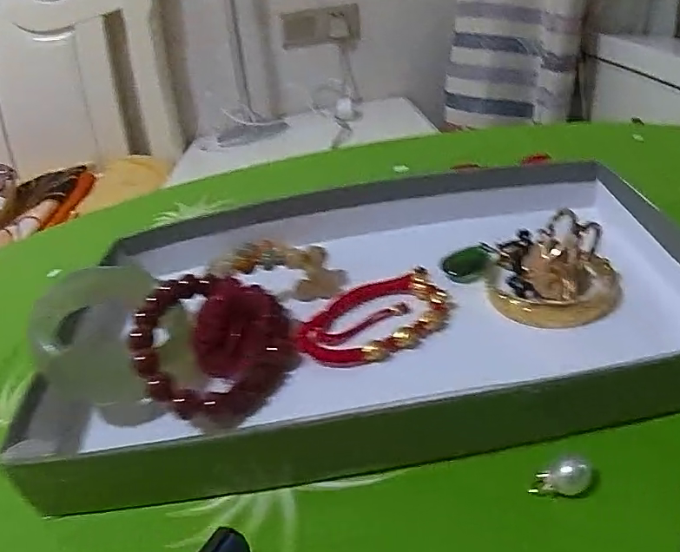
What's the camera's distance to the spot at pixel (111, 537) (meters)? about 0.163 meters
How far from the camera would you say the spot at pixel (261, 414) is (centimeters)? about 19.8 centimeters
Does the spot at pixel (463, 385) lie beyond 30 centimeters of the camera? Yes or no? no
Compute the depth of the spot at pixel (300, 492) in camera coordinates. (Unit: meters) about 0.166 meters
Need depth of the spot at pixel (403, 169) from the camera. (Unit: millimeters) about 394 millimeters
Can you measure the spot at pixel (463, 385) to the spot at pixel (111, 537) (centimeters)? about 14.3 centimeters
